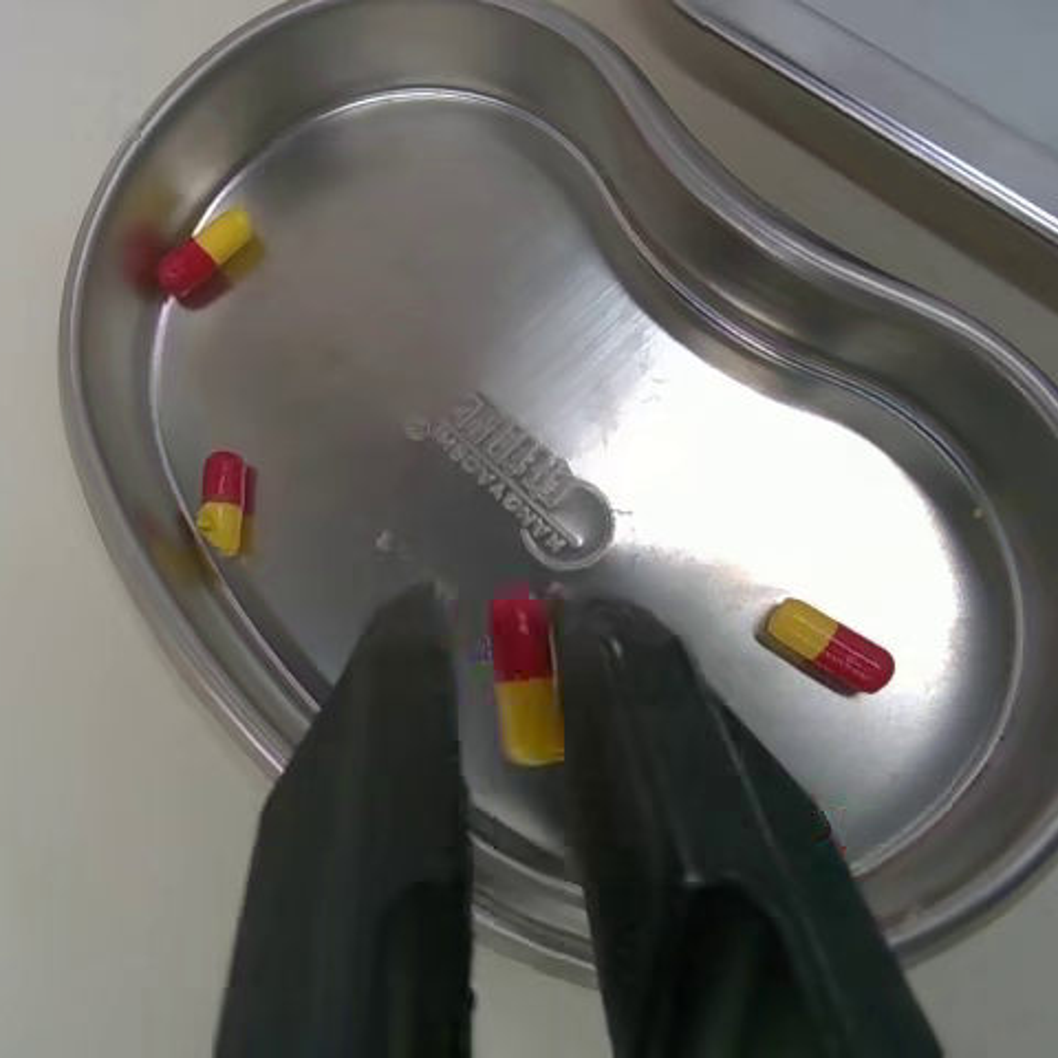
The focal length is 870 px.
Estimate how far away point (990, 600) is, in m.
0.135
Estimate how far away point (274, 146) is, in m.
0.175
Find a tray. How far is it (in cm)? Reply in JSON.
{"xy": [514, 351], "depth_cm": 16.1}
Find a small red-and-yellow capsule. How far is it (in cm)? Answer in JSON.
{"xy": [195, 258], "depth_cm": 16.7}
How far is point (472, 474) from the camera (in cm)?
15.6
